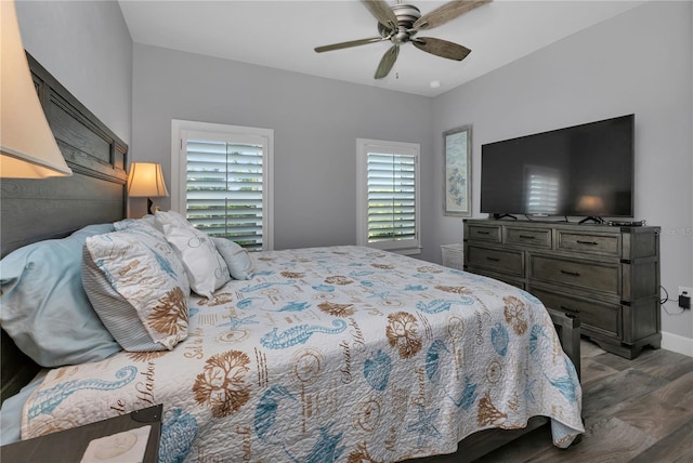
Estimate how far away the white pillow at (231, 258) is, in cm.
198.1
